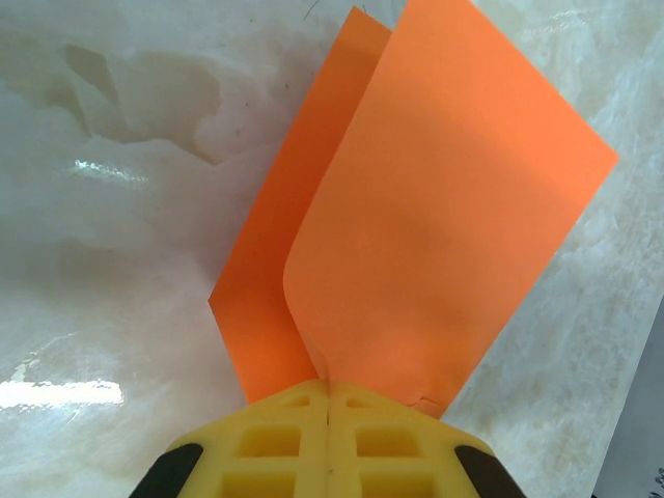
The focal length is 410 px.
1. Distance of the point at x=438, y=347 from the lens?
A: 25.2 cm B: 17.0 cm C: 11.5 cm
C
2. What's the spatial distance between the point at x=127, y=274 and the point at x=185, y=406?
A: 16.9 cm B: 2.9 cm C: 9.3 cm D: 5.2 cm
D
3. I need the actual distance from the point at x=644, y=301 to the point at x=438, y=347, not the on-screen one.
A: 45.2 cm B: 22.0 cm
A
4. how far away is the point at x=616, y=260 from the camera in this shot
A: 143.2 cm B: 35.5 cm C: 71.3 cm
B
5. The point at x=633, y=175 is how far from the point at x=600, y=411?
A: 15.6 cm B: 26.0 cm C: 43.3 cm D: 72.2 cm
B
